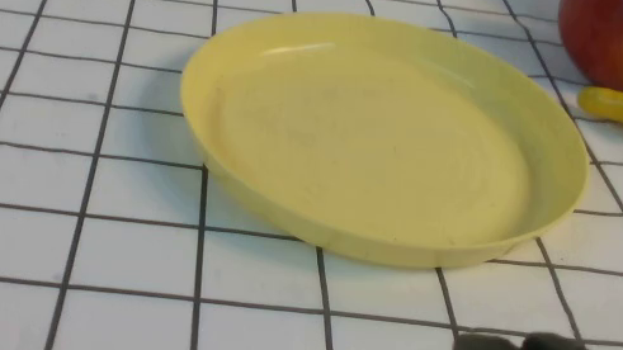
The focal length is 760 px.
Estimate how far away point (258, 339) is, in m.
0.274
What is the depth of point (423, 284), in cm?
30.4
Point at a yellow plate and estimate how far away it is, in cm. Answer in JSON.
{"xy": [382, 137], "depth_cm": 37.3}
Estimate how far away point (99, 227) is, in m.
0.309
